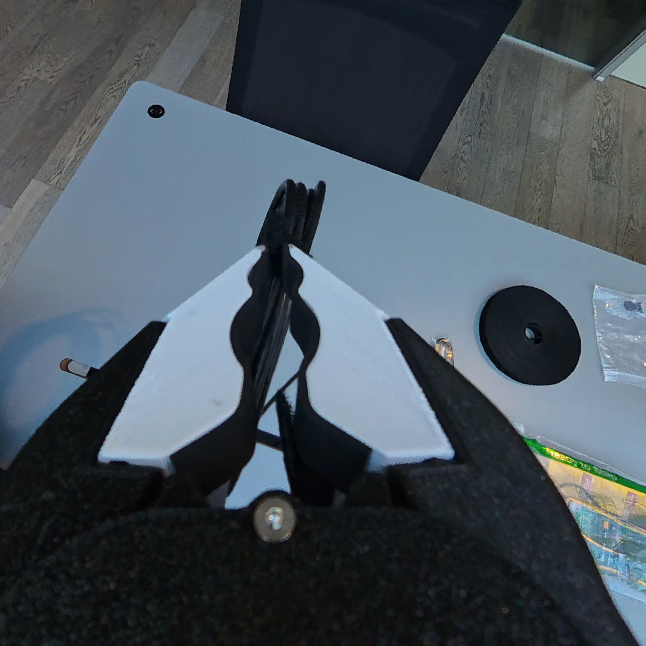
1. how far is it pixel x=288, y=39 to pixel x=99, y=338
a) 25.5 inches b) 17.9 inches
a)
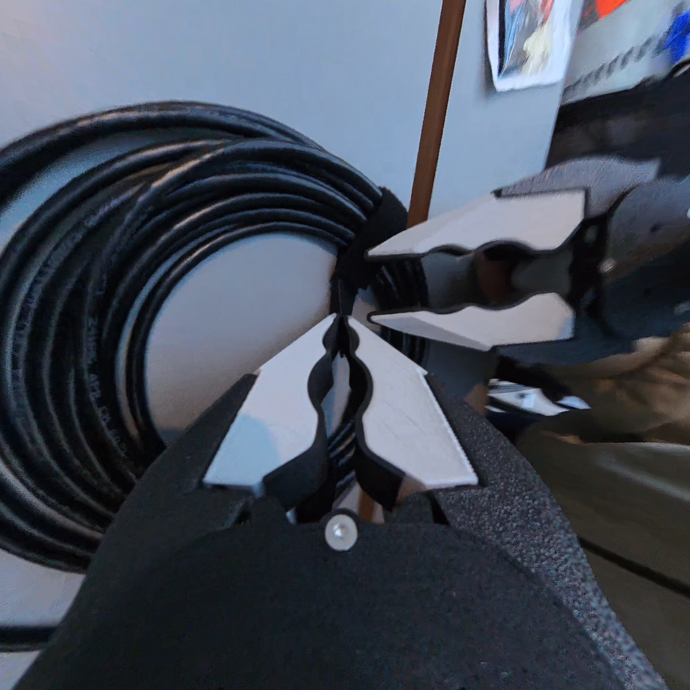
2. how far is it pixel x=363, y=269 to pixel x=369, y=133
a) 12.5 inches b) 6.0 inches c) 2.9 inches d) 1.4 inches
c)
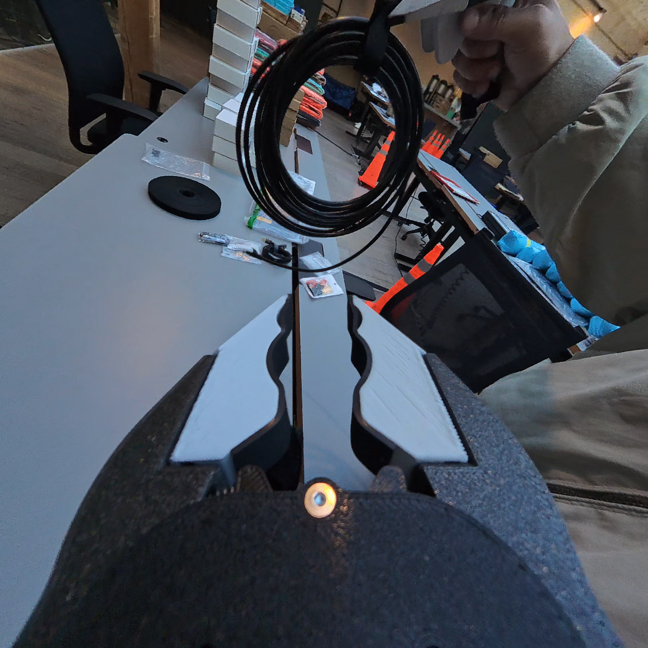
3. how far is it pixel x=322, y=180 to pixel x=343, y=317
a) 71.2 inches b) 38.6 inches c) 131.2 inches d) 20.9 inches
b)
